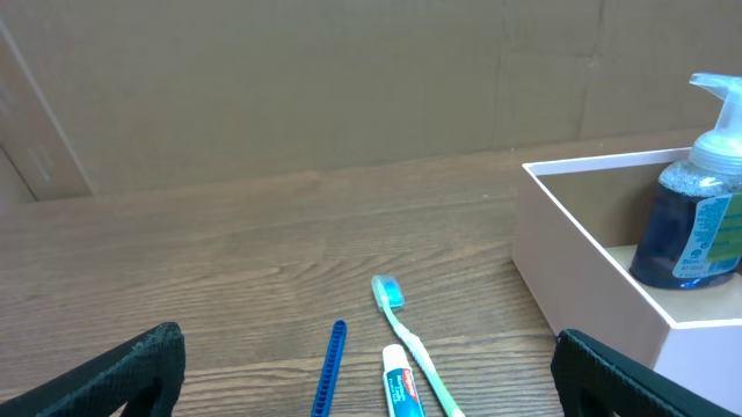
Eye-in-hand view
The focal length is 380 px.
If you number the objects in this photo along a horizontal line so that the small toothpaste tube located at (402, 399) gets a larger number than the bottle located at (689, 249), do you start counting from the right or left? Right
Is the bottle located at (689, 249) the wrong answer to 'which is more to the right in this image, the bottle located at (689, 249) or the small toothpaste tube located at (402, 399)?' No
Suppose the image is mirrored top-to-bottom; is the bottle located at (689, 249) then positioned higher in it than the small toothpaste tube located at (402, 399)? No
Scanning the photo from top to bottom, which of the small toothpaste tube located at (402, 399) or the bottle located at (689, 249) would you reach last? The small toothpaste tube
